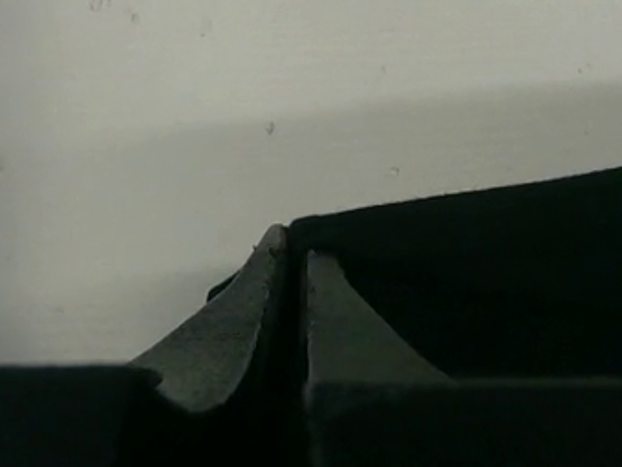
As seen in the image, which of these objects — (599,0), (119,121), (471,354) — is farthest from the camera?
(599,0)

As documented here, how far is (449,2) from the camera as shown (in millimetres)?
261

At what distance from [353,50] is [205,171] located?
0.228 feet

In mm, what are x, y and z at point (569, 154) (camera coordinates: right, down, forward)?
(94, -29, 255)

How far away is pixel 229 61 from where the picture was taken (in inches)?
9.68

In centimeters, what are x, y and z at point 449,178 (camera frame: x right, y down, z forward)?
(4.8, -1.9, 24.8)

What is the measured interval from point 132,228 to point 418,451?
208mm

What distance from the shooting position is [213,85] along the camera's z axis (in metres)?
0.244

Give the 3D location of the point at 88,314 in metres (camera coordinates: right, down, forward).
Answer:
(-0.068, 0.024, 0.224)

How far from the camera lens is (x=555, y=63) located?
0.859ft

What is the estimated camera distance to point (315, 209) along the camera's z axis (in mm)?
240

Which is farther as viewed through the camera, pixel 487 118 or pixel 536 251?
pixel 487 118

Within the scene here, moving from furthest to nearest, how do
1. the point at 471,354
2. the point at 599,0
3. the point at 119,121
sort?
the point at 599,0
the point at 119,121
the point at 471,354

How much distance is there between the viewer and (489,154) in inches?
9.89

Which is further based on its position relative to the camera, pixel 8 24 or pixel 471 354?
pixel 8 24

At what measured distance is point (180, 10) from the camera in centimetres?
24.7

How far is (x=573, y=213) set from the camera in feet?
0.706

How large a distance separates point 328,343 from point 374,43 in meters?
0.183

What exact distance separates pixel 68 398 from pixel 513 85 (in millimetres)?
247

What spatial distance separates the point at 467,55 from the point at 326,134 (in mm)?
63

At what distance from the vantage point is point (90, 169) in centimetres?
23.3

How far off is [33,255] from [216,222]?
0.057 m
